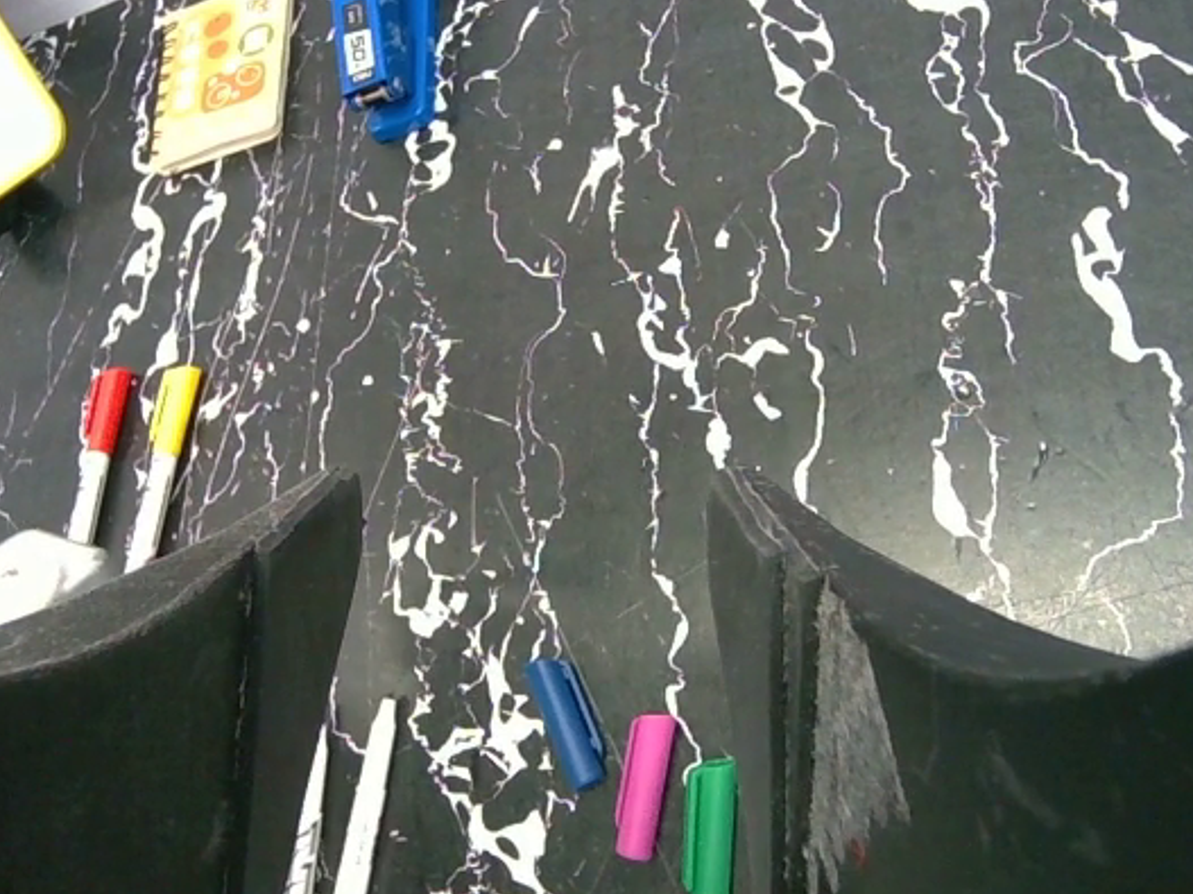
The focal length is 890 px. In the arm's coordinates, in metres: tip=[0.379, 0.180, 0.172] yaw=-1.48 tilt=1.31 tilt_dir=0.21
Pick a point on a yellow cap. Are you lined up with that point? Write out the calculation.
Yellow cap: at (164, 426)
Going straight down, the gripper lands at: (750, 610)
Gap right in the image ≈ -0.249 m
Gap up in the image ≈ 0.094 m
Image right, in the arm's axes = (cos(yaw), sin(yaw)) = (cos(-1.48), sin(-1.48)) = (0.091, -0.996)
Image up, in the arm's axes = (-sin(yaw), cos(yaw)) = (0.996, 0.091)
Move = gap right × image right + gap up × image up = -0.249 × (0.091, -0.996) + 0.094 × (0.996, 0.091) = (0.071, 0.257) m
Target = tip + move = (0.379, 0.180) + (0.071, 0.257) = (0.450, 0.437) m
Distance to move = √(0.071² + 0.257²) = 0.267 m
Lined up (within 0.02 m)? 0.267 ≥ 0.02, so no
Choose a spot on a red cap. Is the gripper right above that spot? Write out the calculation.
Red cap: at (100, 440)
Going straight down, the gripper lands at: (750, 610)
Gap right in the image ≈ -0.288 m
Gap up in the image ≈ 0.094 m
Image right, in the arm's axes = (cos(yaw), sin(yaw)) = (cos(-1.48), sin(-1.48)) = (0.091, -0.996)
Image up, in the arm's axes = (-sin(yaw), cos(yaw)) = (0.996, 0.091)
Move = gap right × image right + gap up × image up = -0.288 × (0.091, -0.996) + 0.094 × (0.996, 0.091) = (0.067, 0.295) m
Target = tip + move = (0.379, 0.180) + (0.067, 0.295) = (0.446, 0.475) m
Distance to move = √(0.067² + 0.295²) = 0.303 m
Lined up (within 0.02 m)? 0.303 ≥ 0.02, so no
